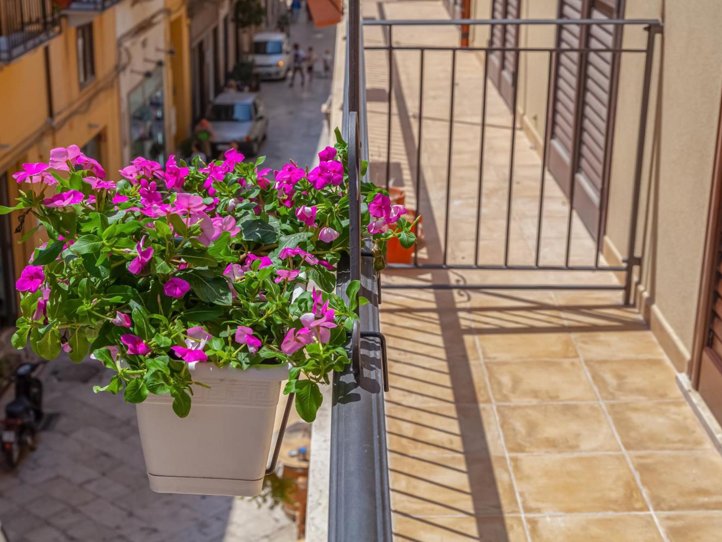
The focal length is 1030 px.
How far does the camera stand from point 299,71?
95.7 ft

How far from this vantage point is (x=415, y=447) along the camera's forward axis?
12.8 feet

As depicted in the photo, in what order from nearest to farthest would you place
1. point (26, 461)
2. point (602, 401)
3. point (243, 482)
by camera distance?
point (243, 482)
point (602, 401)
point (26, 461)

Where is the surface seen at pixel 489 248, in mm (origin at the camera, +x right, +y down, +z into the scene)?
(732, -128, 5910)

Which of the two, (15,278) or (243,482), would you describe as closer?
(243,482)

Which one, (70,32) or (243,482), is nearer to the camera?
(243,482)

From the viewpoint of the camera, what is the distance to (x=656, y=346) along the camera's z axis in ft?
15.2

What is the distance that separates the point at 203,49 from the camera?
24074 millimetres

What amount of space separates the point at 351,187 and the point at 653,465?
267 cm

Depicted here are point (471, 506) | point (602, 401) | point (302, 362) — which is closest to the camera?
point (302, 362)

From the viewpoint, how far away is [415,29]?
1422 centimetres

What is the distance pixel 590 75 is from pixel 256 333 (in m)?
5.32

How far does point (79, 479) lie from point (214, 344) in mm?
8369

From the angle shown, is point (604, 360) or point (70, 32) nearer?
point (604, 360)

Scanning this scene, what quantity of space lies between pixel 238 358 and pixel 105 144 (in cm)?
1452

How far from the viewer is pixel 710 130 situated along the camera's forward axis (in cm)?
396

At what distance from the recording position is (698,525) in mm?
3373

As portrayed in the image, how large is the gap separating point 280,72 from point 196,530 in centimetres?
2131

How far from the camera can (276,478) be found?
7.91m

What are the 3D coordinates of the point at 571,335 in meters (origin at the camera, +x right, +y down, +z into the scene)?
(0.97, 0.30, 4.76)

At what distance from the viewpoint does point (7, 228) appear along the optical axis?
38.8ft

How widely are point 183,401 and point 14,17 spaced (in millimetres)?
10704

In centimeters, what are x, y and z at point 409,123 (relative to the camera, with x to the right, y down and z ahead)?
(44, -132, 925)
